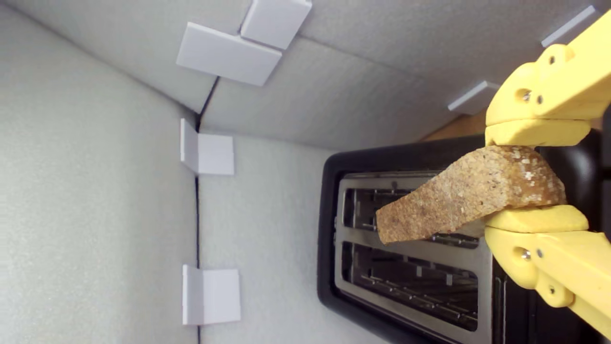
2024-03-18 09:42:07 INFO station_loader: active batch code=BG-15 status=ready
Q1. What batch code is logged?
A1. BG-15

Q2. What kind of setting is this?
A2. It looks like a small enclosure made of light grey panels joined with white pieces.

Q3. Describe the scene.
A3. A yellow gripper holds a brown piece of bread above a black toaster with metal-edged slots. Light grey panels surround the toaster, with white rectangular pieces attached along their seams.

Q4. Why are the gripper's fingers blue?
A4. The gripper's fingers are yellow, not blue.

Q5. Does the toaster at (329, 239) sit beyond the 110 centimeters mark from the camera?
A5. no

